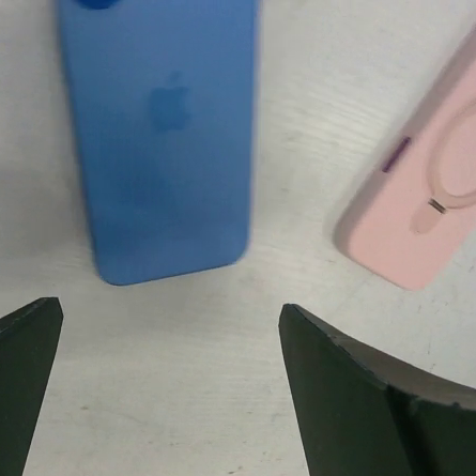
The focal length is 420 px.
Measured sideways from the fingers, the position of the phone at column 159, row 70 is 0.4 cm left.
The phone at column 159, row 70 lies ahead of the gripper tips, along the gripper axis, by 6.8 cm.
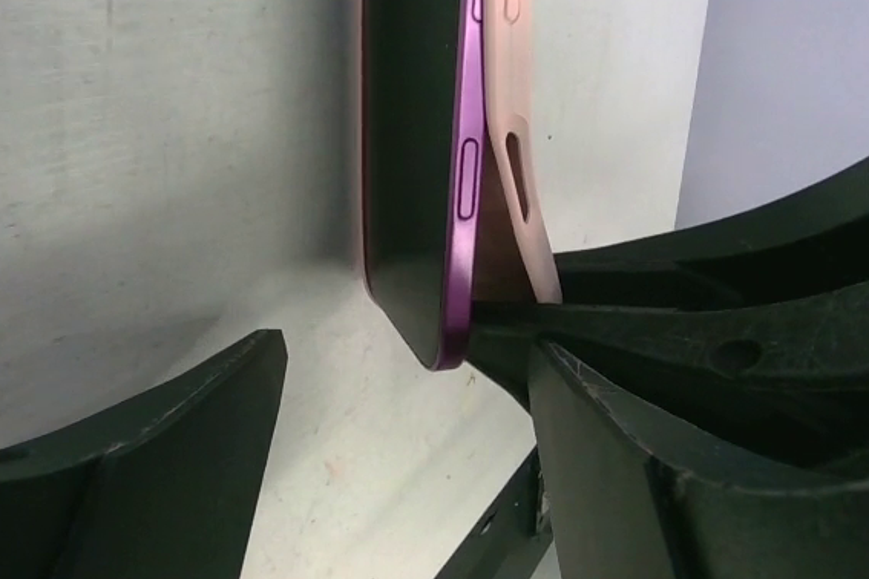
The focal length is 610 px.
Measured sideways from the fingers, the position of the phone at column 422, row 91 is 0.4 cm right.
The phone at column 422, row 91 lies ahead of the gripper tips, along the gripper axis, by 4.4 cm.
